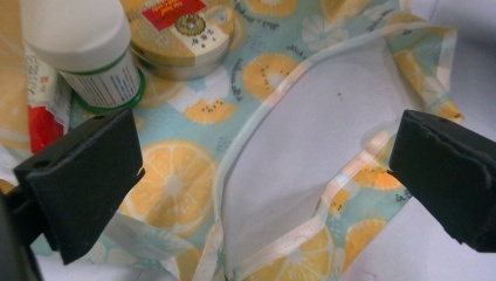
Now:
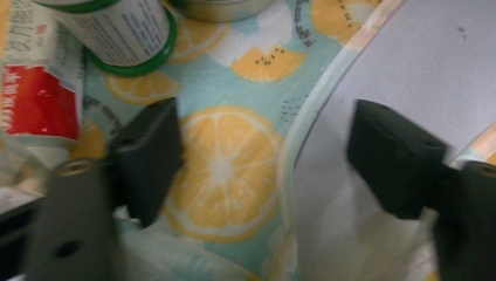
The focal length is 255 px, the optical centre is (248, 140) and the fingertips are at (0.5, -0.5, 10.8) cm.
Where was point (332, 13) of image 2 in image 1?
[257, 79]
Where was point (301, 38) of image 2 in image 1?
[234, 94]
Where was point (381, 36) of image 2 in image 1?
[288, 97]
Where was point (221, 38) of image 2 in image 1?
[178, 91]
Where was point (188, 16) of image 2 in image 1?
[155, 74]
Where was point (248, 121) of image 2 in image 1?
[194, 151]
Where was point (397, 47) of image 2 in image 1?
[298, 104]
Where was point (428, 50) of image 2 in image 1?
[319, 107]
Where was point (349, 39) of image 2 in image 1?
[266, 97]
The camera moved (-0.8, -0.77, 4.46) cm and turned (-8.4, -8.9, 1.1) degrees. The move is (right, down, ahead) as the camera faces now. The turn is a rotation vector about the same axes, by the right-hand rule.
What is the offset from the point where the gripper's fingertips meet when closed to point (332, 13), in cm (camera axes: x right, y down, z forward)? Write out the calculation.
Match in image 1: (257, 79)
Lens distortion: small
Corrected for the turn = (257, 79) rotated by (8.4, 8.9, -1.1) degrees = (297, 36)
Parallax in x = 297 - 332 = -35 px
Pixels from centre = 297 - 248 = 49 px
Depth = (focal length * move right - pixels from centre * move ahead) / parallax = (255 * (-0.8) - 49 * 4.46) / (-35) = (-204 - 218.54) / (-35) = -422.54 / (-35) = 12.1 cm
Right of the camera = (x - centre x) * depth / focal length = (332 - 248) * 12.1 / 255 = 4.0 cm
Down from the camera = (y - centre y) * depth / focal length = (13 - 140) * 12.1 / 255 = -6.0 cm
Offset = (right, down, depth) - fingertips = (4.0, -6.0, 12.1) - (0.5, -0.5, 10.8) = (3.5, -5.5, 1.3) cm
Is that point where the fingertips would close? no
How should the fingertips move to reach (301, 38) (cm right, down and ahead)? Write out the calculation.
Match in image 1: (234, 94)
Lens distortion: small
Corrected for the turn = (234, 94) rotated by (8.4, 8.9, -1.1) degrees = (273, 54)
Parallax in x = 273 - 301 = -28 px
Pixels from centre = 273 - 248 = 25 px
Depth = (focal length * move right - pixels from centre * move ahead) / parallax = (255 * (-0.8) - 25 * 4.46) / (-28) = (-204 - 111.5) / (-28) = -315.5 / (-28) = 11.3 cm
Right of the camera = (x - centre x) * depth / focal length = (301 - 248) * 11.3 / 255 = 2.3 cm
Down from the camera = (y - centre y) * depth / focal length = (38 - 140) * 11.3 / 255 = -4.5 cm
Offset = (right, down, depth) - fingertips = (2.3, -4.5, 11.3) - (0.5, -0.5, 10.8) = (1.8, -4.0, 0.5) cm
Is that point where the fingertips would close? no
